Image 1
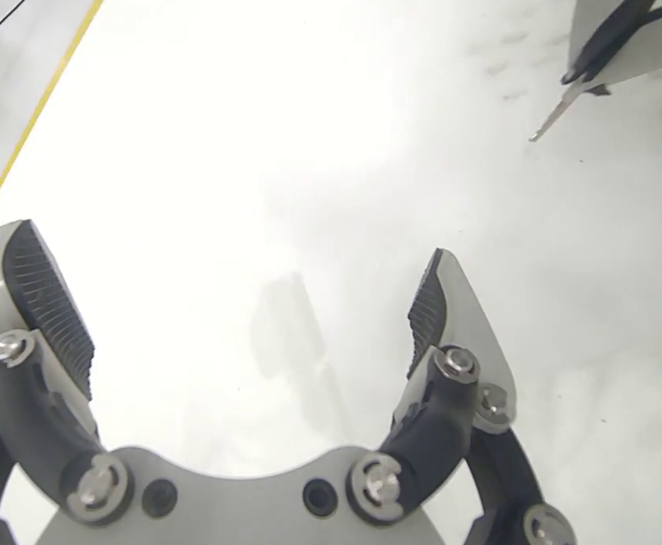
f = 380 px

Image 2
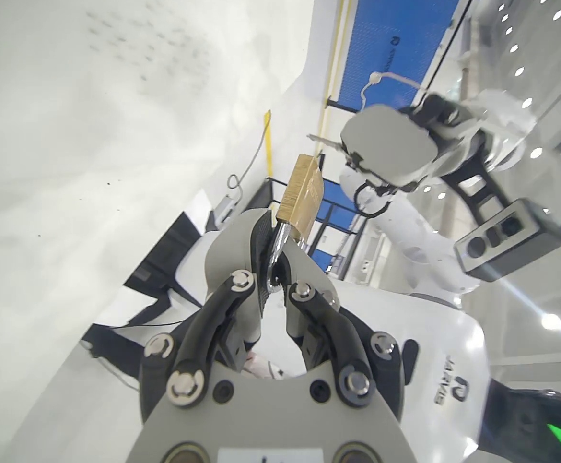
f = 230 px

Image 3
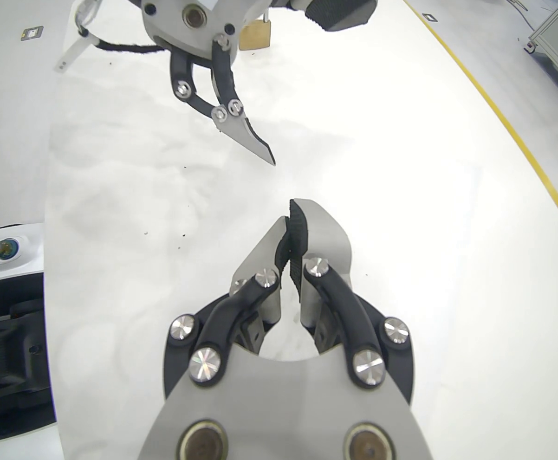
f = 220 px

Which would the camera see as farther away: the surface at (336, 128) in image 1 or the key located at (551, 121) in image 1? The surface at (336, 128) in image 1
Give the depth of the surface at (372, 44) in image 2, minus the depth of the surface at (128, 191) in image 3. 236.2 centimeters
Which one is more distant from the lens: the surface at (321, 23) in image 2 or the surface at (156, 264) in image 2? The surface at (321, 23) in image 2
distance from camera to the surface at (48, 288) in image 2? Approx. 20.8 centimeters
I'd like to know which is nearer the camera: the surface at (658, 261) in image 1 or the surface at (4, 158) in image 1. The surface at (658, 261) in image 1
